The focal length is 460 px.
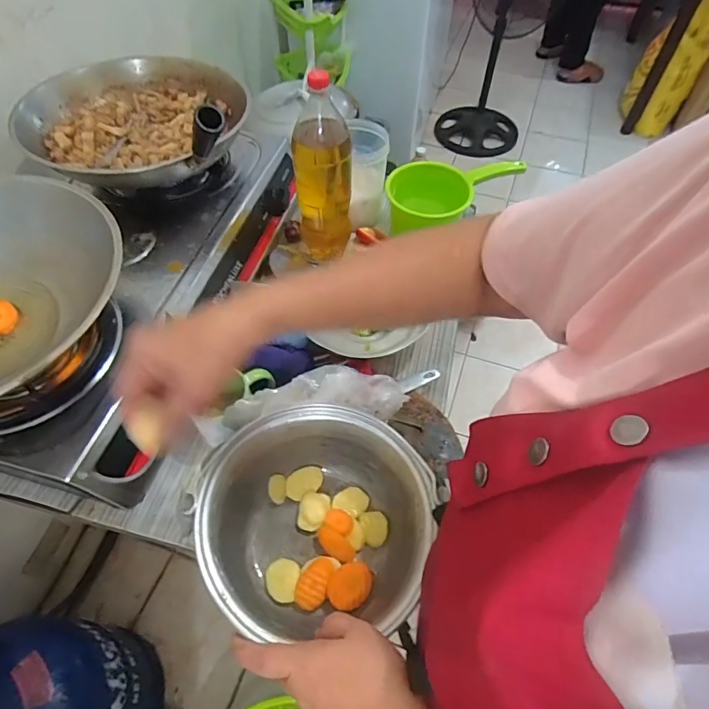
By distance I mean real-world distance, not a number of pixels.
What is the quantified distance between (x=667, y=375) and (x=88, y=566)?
50.69 inches

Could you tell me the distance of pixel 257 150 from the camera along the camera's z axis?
0.875m

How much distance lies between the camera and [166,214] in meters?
0.741

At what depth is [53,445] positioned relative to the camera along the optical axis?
1.789ft

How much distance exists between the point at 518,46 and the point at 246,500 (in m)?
2.693

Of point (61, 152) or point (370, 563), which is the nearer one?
point (370, 563)

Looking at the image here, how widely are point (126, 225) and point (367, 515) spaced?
1.906 ft

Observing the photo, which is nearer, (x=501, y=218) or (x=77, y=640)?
(x=501, y=218)

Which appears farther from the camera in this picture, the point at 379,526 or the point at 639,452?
the point at 379,526

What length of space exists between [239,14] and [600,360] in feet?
5.326

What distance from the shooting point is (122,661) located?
2.896ft

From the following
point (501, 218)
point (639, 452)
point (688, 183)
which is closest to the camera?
point (639, 452)

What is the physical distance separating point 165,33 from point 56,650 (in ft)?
5.277

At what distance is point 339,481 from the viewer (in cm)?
57.1

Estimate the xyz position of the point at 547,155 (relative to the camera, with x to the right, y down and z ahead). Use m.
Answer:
(0.915, -0.946, 2.183)

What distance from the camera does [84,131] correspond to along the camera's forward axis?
0.735 meters

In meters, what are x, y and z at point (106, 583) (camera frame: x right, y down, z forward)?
(-0.602, 0.555, 1.116)

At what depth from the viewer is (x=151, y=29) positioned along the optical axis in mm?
1386

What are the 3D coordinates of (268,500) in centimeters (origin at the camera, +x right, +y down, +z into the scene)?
(-10.2, 17.3, 54.6)

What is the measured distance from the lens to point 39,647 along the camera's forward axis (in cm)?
76.9

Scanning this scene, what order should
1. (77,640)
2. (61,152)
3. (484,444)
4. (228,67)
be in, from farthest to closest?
1. (228,67)
2. (77,640)
3. (61,152)
4. (484,444)

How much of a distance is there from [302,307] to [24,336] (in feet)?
1.446

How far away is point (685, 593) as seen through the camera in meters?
0.171
